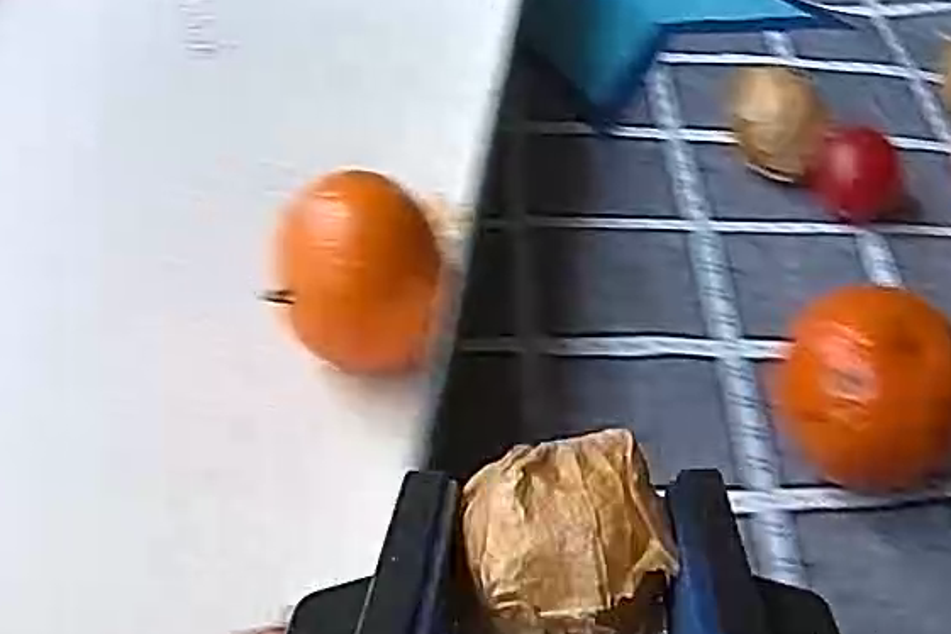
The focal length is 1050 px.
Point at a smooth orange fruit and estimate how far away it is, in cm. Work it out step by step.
Position in the image: (868, 390)
Opposite edges: (870, 285), (870, 490)
Size in the image = 490 - 285 = 205 px
Real size ≈ 3.8 cm
Depth = focal length · real size / size in the image = 1050 · 3.8 / 205 = 19.5 cm
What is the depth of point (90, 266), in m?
0.215
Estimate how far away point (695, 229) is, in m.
0.250
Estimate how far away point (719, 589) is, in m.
0.095
